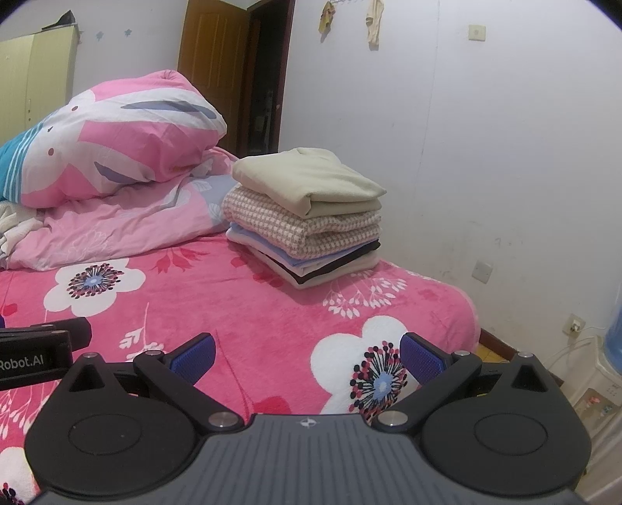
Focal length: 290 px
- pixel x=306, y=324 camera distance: 18.0 in
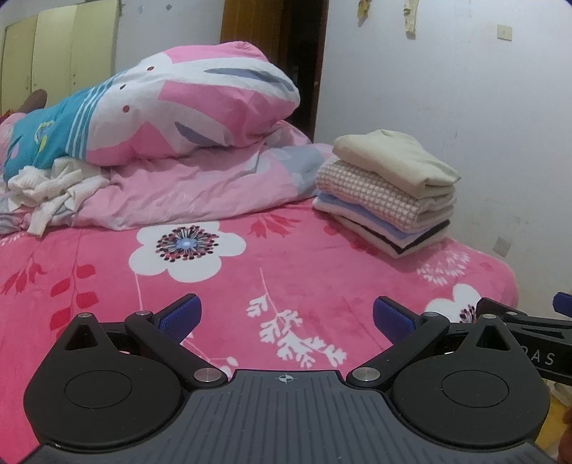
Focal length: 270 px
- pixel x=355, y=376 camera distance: 2.4 in
